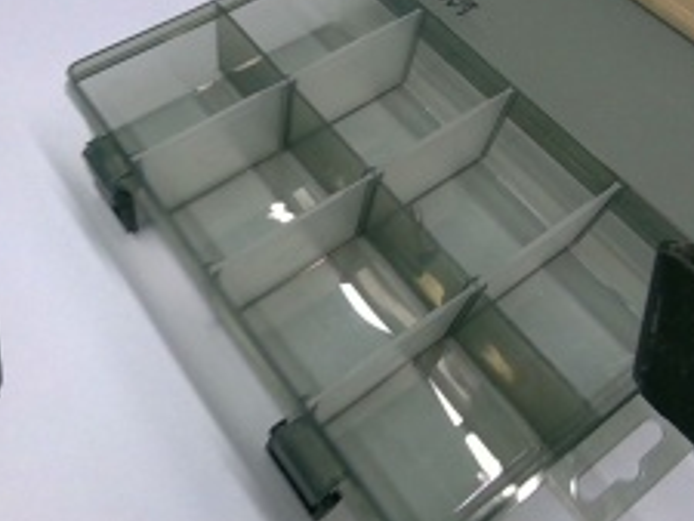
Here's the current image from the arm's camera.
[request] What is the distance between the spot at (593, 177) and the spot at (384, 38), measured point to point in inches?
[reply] 3.6
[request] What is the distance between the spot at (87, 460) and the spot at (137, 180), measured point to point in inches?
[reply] 3.6
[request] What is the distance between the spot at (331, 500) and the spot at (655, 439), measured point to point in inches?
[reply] 3.6
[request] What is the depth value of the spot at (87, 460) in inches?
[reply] 8.2
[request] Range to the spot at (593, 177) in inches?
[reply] 9.5
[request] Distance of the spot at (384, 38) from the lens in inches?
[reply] 10.0
